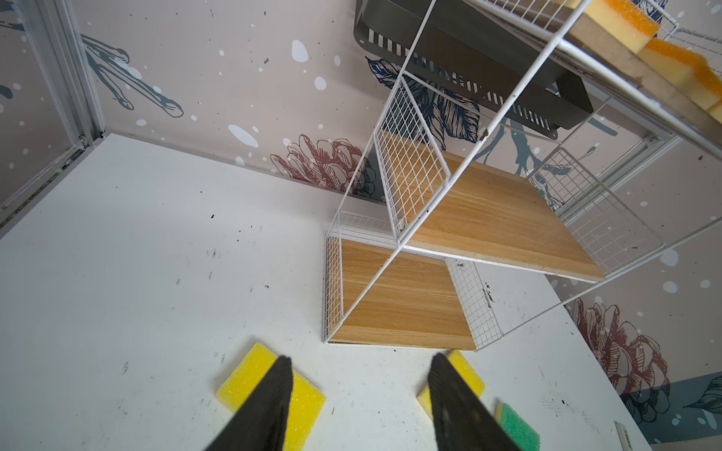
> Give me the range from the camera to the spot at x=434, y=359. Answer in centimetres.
It's roughly 9.1 centimetres from the lens.
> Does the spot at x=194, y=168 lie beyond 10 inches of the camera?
yes
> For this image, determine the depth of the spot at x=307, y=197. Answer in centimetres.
It's about 57.9 centimetres away.
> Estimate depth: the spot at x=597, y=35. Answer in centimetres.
The camera is 13.2 centimetres from the spot at x=597, y=35.
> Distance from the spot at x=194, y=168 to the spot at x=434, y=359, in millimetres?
That's roughly 562 millimetres.
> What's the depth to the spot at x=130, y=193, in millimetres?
Approximately 421 millimetres.
